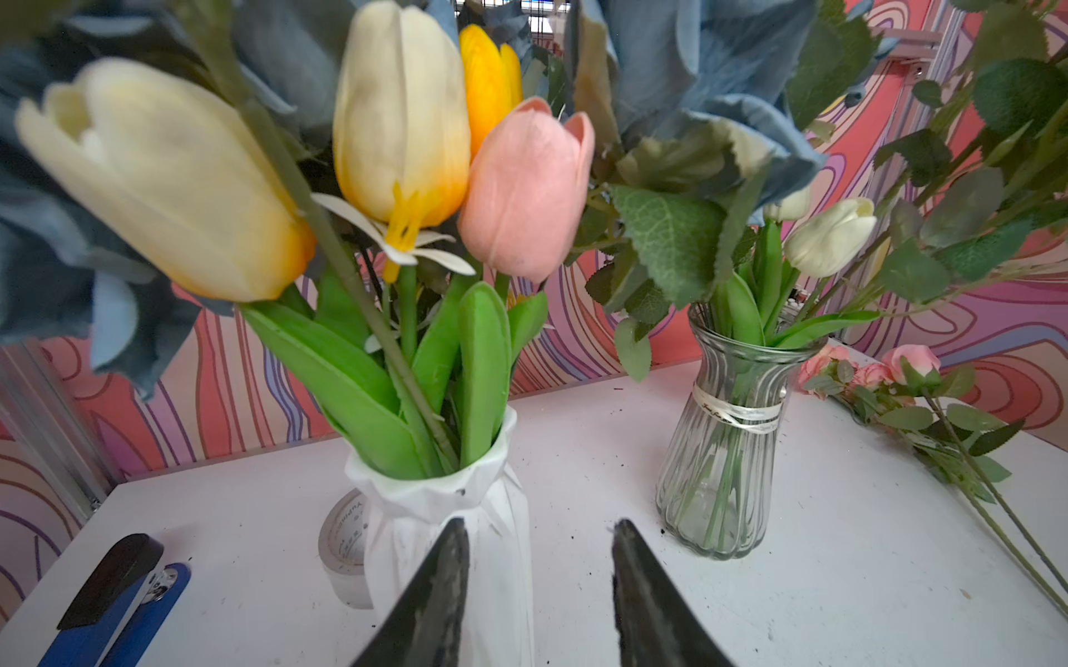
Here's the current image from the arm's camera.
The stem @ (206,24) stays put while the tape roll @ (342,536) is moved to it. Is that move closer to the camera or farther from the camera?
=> Closer
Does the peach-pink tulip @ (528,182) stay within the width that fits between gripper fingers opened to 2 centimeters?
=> No
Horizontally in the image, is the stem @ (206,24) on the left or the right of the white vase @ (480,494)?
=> Left
